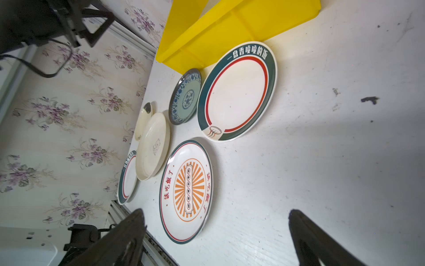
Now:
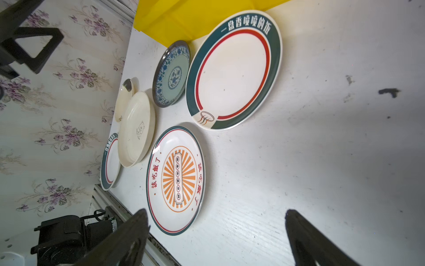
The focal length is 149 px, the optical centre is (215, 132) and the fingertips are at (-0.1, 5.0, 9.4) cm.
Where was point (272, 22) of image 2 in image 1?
[268, 49]
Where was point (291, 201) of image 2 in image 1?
[292, 203]
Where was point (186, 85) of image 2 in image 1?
[198, 105]
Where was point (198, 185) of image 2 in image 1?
[207, 194]
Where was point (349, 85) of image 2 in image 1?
[336, 96]
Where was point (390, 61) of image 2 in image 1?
[368, 74]
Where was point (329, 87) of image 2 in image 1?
[319, 99]
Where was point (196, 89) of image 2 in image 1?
[206, 107]
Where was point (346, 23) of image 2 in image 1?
[330, 47]
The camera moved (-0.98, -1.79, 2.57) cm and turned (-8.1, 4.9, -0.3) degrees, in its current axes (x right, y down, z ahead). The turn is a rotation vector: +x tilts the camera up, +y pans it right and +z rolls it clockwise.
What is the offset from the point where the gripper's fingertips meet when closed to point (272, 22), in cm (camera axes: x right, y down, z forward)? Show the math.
In image 1: (268, 49)
Lens distortion: small
Without the rotation = (268, 49) rotated by (8.1, -4.9, 0.3) degrees = (259, 22)
Disparity in x = 259 − 272 = -13 px
Pixels from centre = 259 − 215 = 44 px
Depth = (focal length × move right − pixels from centre × move ahead) ÷ disparity = (149 × (-0.98) − 44 × 2.57) ÷ (-13) = (-146.02 − 113.08) ÷ (-13) = -259.1 ÷ (-13) = 19.9 cm
Right of the camera ≈ 7.6 cm
Down from the camera ≈ -13.8 cm
Offset = (right, down, depth) − fingertips = (7.6, -13.8, 19.9) − (-0.1, 5.0, 9.4) = (7.7, -18.8, 10.5) cm
Between the fingers? no
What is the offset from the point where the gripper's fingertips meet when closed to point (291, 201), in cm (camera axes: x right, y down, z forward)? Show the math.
In image 1: (292, 203)
Lens distortion: small
Without the rotation = (292, 203) rotated by (8.1, -4.9, 0.3) degrees = (273, 177)
Disparity in y = 177 − 201 = -24 px
Pixels from centre = 177 − 132 = 45 px
Depth = (focal length × move down − pixels from centre × move ahead) ÷ disparity = (149 × (-1.79) − 45 × 2.57) ÷ (-24) = (-266.71 − 115.65) ÷ (-24) = -382.36 ÷ (-24) = 15.9 cm
Right of the camera ≈ 8.1 cm
Down from the camera ≈ 6.9 cm
Offset = (right, down, depth) − fingertips = (8.1, 6.9, 15.9) − (-0.1, 5.0, 9.4) = (8.2, 1.9, 6.5) cm
Between the fingers? no
